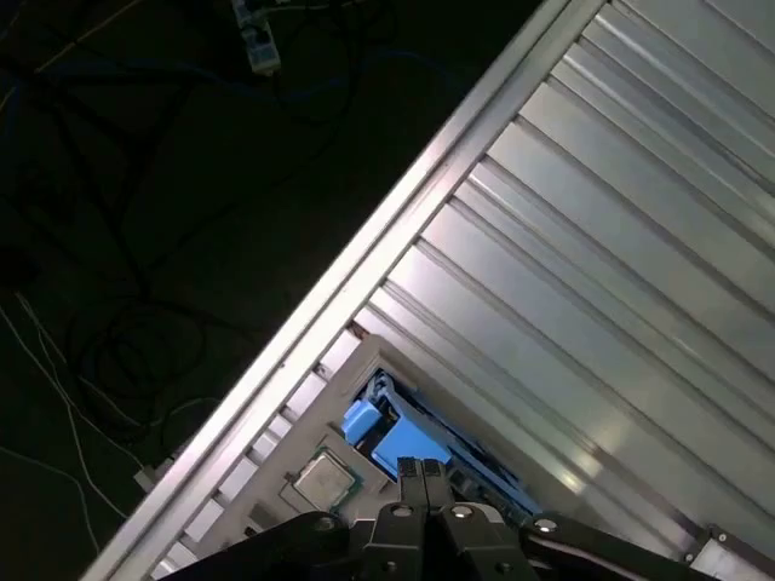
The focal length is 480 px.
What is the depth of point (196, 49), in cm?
119.6
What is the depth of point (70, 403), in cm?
118.8
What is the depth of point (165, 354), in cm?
118.7
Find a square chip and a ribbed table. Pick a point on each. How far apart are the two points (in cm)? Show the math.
Square chip: at (325, 477), depth ~ 33.0 cm
Ribbed table: at (629, 243), depth ~ 35.8 cm
Gap across the image ~ 27.9 cm
Depth gap = 35.8 - 33.0 = 2.8 cm
Total distance = sqrt(gap across the image**2 + depth gap**2) = sqrt(27.9**2 + 2.8**2) = 28.0 cm
